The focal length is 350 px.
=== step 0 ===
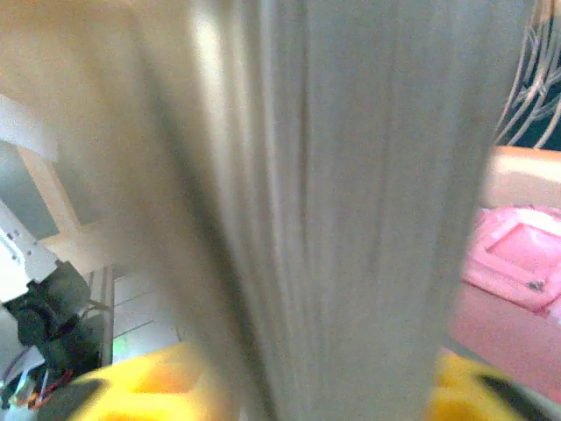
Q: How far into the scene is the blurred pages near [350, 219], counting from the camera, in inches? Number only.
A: 2.2
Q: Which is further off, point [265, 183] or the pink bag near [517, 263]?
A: pink bag near [517, 263]
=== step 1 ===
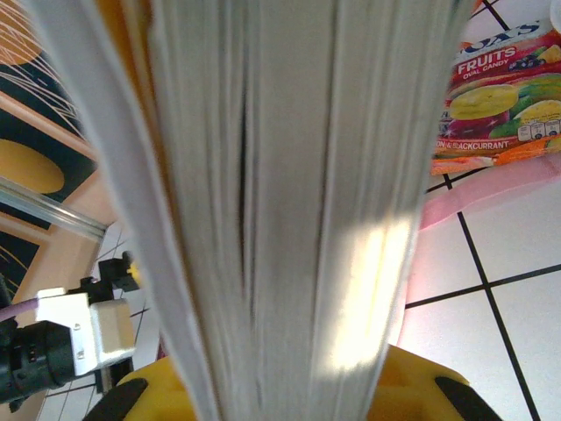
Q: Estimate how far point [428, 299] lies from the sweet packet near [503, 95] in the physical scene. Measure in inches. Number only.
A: 6.8
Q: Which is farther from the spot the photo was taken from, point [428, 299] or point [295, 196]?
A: point [428, 299]
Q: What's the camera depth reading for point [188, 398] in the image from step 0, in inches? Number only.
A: 2.3
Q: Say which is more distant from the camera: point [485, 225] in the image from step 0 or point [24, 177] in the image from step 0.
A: point [24, 177] in the image from step 0
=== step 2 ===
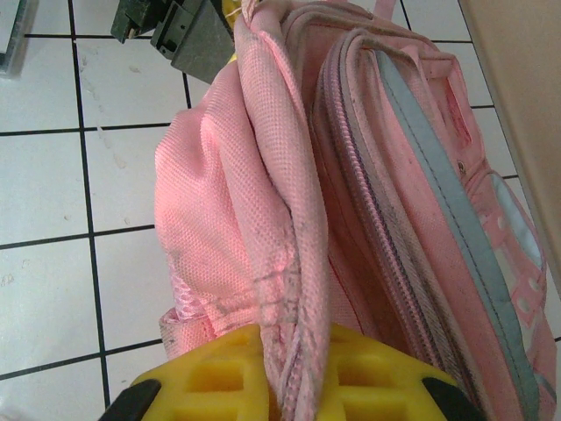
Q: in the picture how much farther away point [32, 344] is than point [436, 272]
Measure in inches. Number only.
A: 5.9
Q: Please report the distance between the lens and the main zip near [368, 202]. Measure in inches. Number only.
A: 4.4
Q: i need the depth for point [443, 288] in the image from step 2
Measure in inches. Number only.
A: 4.6
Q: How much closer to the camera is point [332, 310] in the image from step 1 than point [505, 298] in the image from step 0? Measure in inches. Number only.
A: 12.3
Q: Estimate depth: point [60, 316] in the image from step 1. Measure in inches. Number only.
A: 9.9
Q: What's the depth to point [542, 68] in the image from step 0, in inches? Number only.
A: 21.0
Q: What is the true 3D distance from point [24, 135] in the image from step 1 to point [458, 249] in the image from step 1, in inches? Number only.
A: 32.6
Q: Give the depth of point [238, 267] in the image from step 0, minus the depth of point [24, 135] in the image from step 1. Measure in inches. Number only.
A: -25.8
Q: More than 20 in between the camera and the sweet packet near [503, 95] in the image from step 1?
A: nope
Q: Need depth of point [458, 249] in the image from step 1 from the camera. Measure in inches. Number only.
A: 10.8
